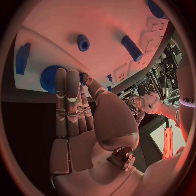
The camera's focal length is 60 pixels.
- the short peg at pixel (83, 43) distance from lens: 0.05 metres
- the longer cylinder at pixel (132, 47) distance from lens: 0.06 metres
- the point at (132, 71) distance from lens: 0.22 metres
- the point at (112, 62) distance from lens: 0.14 metres
